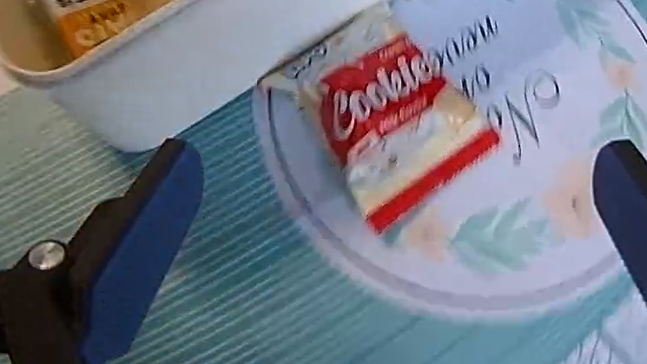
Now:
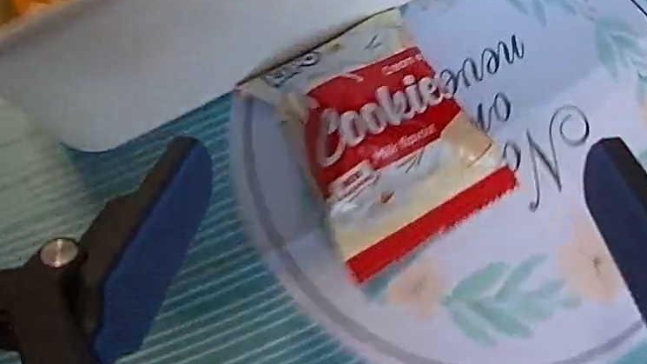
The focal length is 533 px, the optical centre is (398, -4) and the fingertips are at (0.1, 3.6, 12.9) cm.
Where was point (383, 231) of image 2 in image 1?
[393, 189]
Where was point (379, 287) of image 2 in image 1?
[394, 235]
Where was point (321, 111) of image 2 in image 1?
[333, 94]
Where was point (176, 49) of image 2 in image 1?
[211, 59]
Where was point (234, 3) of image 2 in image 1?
[255, 18]
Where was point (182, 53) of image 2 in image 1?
[216, 62]
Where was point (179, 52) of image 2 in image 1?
[213, 61]
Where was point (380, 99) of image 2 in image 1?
[380, 80]
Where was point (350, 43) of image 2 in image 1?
[350, 36]
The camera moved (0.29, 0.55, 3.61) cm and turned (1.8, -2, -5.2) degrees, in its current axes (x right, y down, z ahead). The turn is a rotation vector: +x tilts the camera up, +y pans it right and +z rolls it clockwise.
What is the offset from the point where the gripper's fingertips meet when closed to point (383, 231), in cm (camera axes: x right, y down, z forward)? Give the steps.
In image 1: (393, 189)
Lens distortion: too large to triangulate
Depth by eye ≈ 15.9 cm
Right of the camera ≈ -0.5 cm
Down from the camera ≈ 7.5 cm
From the fingertips = (right, down, depth) − fingertips = (-0.5, 7.5, 15.9) − (0.1, 3.6, 12.9) = (-0.6, 3.9, 3.0) cm
Would closing now pinch that exact spot? no
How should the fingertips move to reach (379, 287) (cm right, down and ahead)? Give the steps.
In image 1: (394, 235)
Lens distortion: too large to triangulate
Depth by eye ≈ 15.4 cm
Right of the camera ≈ -0.6 cm
Down from the camera ≈ 9.4 cm
From the fingertips = (right, down, depth) − fingertips = (-0.6, 9.4, 15.4) − (0.1, 3.6, 12.9) = (-0.7, 5.8, 2.5) cm
Would closing now pinch that exact spot? no
